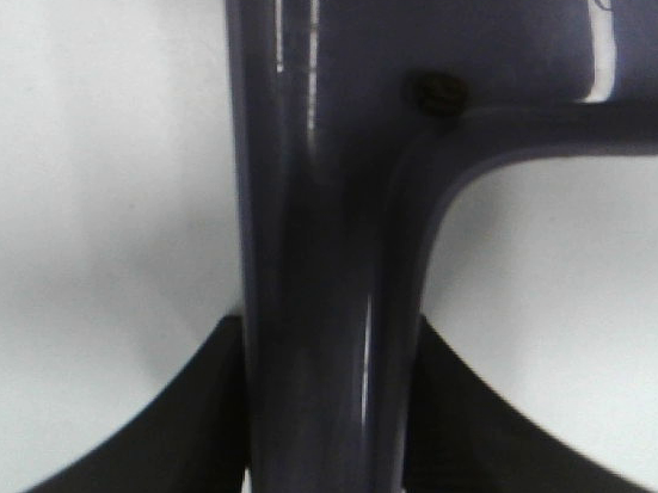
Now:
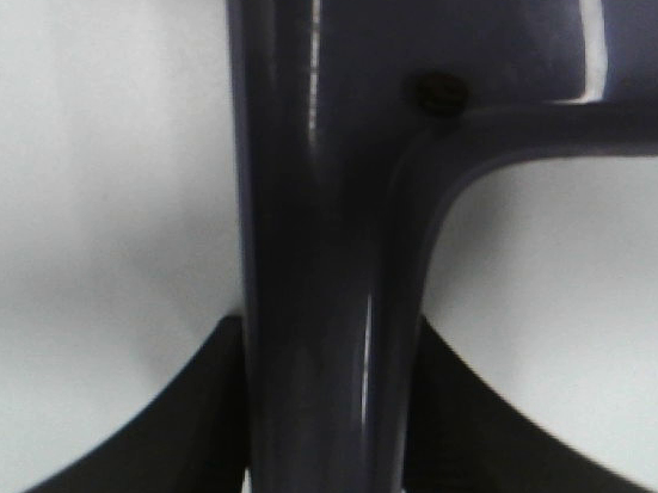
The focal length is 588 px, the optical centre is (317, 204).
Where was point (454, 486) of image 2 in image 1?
on the gripper
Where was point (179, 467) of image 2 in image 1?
on the gripper
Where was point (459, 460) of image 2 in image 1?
on the gripper
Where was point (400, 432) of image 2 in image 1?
on the gripper
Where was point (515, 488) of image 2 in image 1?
on the gripper
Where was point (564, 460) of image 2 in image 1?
on the gripper
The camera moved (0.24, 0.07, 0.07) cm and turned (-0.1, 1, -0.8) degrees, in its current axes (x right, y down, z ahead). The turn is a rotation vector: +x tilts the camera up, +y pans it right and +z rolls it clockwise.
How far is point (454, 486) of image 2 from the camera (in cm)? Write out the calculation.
In image 1: it moves with the camera, so can't triangulate
Depth by eye ~ 7.6 cm
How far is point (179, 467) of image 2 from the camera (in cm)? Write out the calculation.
In image 1: it moves with the camera, so can't triangulate
Depth by eye ~ 6.9 cm
